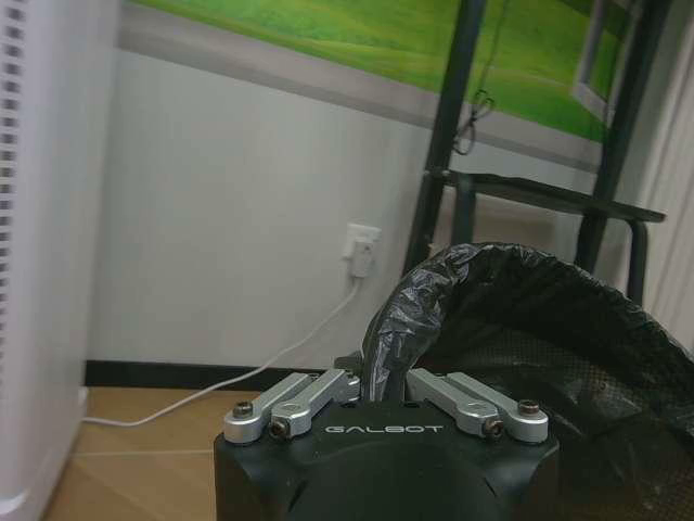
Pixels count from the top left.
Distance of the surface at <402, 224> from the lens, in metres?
Approximately 1.066 m
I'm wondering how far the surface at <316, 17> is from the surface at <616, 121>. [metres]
Approximately 0.796 m
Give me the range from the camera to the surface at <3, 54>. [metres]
Approximately 0.339 m
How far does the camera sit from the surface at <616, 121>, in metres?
Approximately 1.089 m
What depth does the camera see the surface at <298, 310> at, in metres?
Approximately 1.027 m
